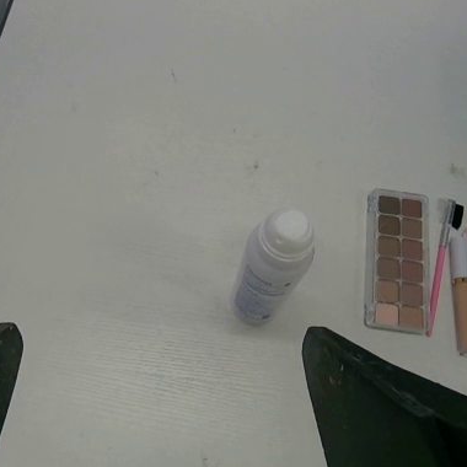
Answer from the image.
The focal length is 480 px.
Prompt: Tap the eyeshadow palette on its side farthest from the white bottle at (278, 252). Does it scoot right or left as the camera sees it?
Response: left

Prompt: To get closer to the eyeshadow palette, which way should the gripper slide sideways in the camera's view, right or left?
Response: right

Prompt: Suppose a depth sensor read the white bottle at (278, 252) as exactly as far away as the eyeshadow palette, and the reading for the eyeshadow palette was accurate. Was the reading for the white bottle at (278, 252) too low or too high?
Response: too high

